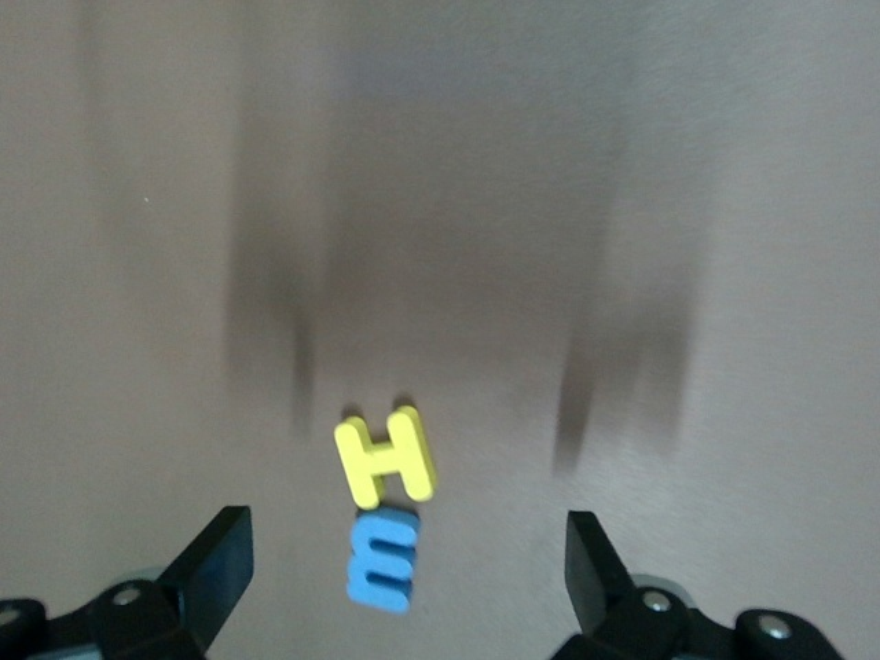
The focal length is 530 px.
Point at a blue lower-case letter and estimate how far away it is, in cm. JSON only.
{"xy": [382, 532], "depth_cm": 19.1}
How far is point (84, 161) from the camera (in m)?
0.197
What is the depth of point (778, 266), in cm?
15.4
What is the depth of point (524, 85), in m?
0.161
